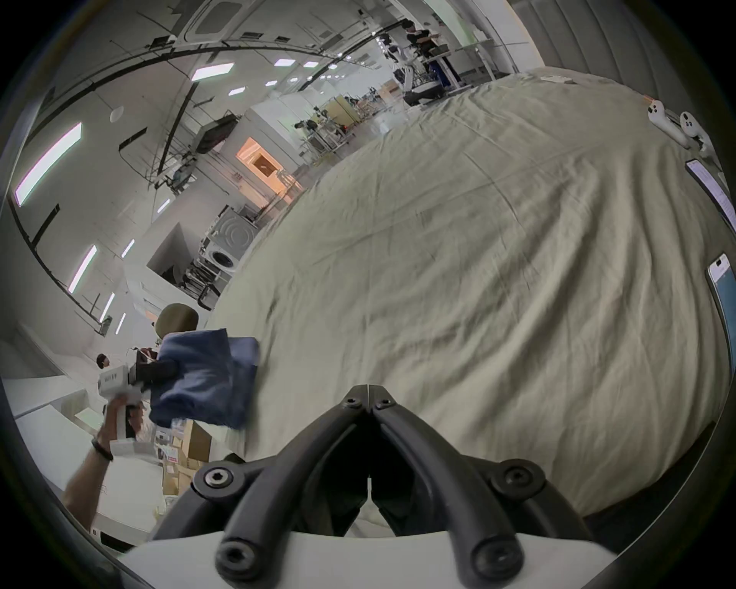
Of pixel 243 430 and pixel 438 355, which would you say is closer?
pixel 438 355

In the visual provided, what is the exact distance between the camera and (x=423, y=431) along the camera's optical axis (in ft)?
0.217

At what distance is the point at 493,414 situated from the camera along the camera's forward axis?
124mm

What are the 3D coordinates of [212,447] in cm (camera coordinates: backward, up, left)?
(-119.6, -127.0, 130.0)

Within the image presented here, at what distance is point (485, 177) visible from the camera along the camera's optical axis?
258 millimetres

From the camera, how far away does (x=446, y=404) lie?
0.150m

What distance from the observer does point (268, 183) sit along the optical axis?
253.15 inches

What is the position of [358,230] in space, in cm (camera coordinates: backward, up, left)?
(-39.2, 11.9, 1.9)

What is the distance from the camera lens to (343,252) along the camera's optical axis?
0.377m

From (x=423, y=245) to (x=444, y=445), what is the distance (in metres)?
0.240

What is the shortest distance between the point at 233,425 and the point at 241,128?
27.123 feet

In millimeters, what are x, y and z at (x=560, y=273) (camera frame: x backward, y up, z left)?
(-139, 18, -166)

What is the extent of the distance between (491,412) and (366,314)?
17.3 cm

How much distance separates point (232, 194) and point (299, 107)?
372.8 centimetres

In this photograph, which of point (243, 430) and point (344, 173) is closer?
point (243, 430)

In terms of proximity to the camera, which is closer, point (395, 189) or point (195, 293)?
point (395, 189)

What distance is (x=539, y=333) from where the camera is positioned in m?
0.132

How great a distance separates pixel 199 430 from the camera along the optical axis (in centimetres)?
124.4

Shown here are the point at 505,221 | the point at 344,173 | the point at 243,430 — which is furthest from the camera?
the point at 344,173

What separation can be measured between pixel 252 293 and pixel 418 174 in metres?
0.570

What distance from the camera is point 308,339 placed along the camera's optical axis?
305mm

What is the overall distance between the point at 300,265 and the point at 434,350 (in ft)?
1.231

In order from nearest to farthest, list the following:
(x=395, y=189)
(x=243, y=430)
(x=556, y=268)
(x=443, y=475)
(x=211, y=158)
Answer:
1. (x=443, y=475)
2. (x=556, y=268)
3. (x=243, y=430)
4. (x=395, y=189)
5. (x=211, y=158)
